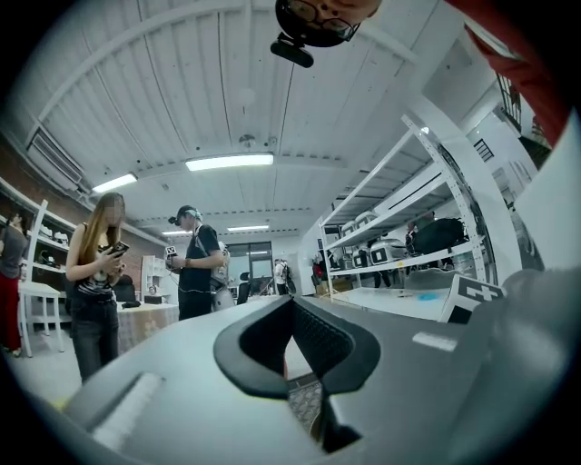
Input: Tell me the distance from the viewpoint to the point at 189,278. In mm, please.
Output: ~874 mm
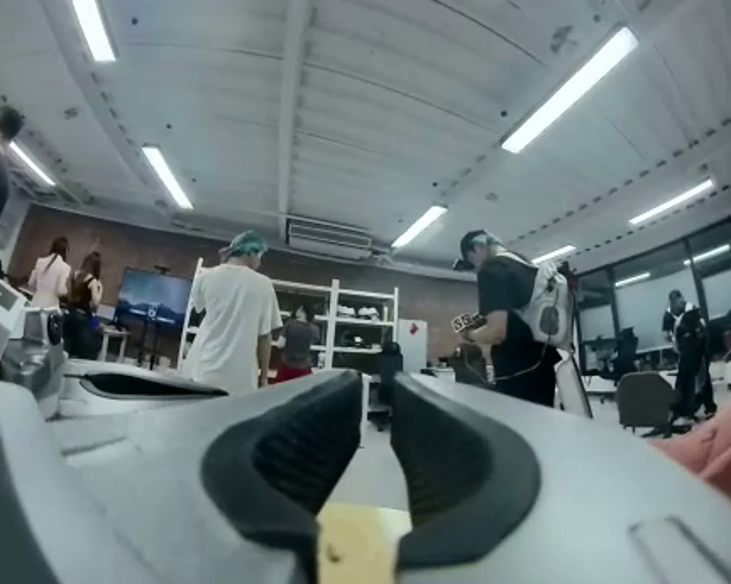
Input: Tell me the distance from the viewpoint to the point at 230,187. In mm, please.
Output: ~2820 mm
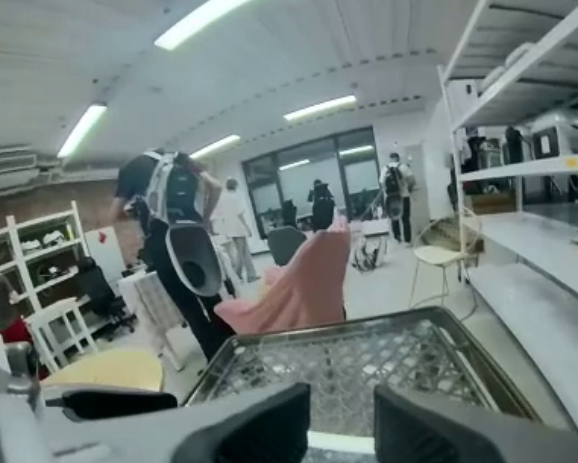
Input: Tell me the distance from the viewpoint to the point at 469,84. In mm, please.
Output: ~3362 mm
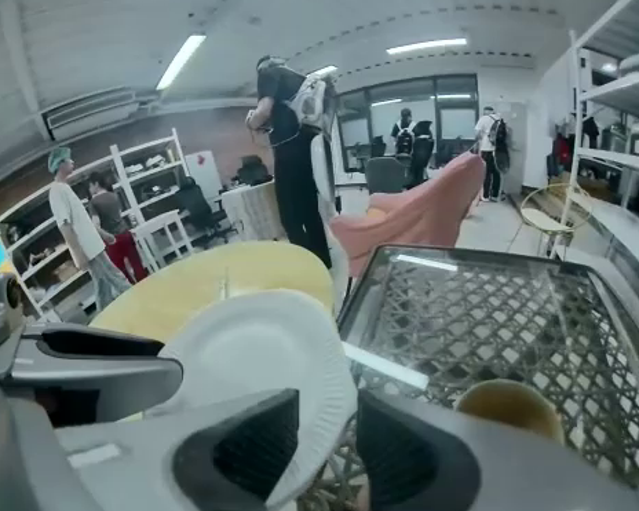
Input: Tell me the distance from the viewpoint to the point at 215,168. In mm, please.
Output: ~3438 mm
